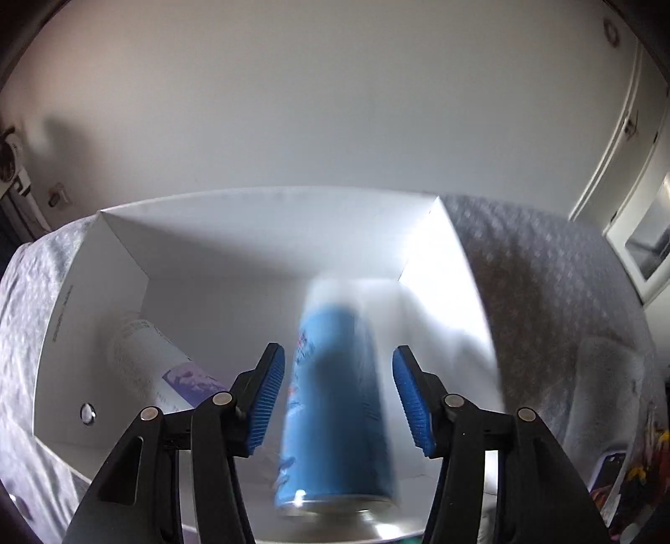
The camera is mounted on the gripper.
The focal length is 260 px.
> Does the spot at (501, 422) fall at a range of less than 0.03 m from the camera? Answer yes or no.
no
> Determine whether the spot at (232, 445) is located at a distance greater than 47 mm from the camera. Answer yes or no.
yes
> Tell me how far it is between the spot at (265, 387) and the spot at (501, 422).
8.3 cm
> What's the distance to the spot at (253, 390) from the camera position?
8.2 cm
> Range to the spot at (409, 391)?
9.1 cm
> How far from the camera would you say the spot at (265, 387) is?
8.7 cm
